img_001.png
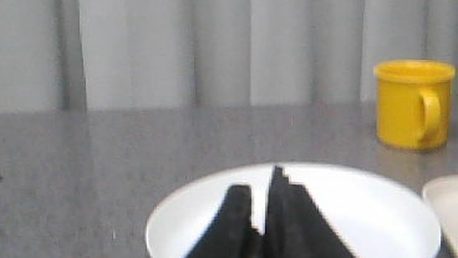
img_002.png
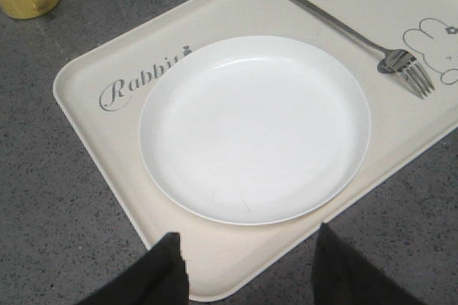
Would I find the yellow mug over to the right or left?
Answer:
left
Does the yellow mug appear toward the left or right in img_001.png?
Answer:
right
